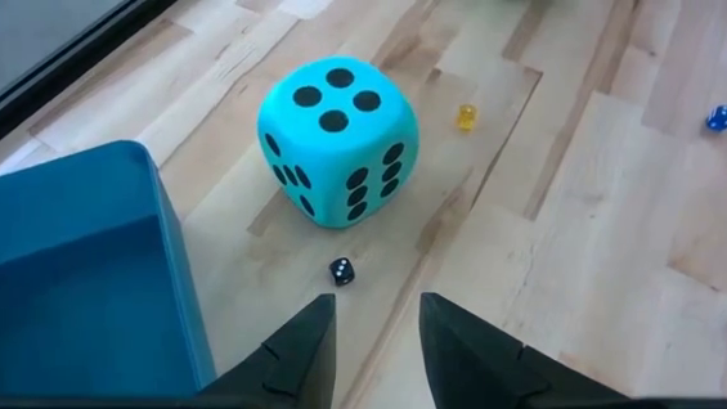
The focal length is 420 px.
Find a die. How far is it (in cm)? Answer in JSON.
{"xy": [336, 117], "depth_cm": 24.1}
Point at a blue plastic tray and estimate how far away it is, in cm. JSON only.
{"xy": [62, 293], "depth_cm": 27.7}
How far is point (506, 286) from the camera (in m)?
0.275
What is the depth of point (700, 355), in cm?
25.2
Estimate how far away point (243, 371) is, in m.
0.065
